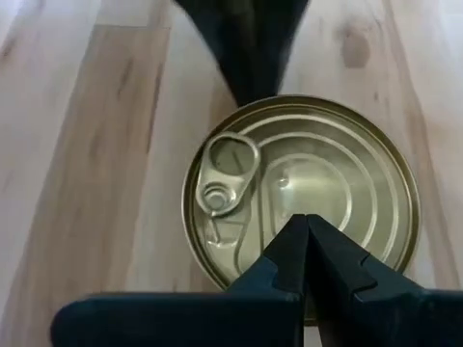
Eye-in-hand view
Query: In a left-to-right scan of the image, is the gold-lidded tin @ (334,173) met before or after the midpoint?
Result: after
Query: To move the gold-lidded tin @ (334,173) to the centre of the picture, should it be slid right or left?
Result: left
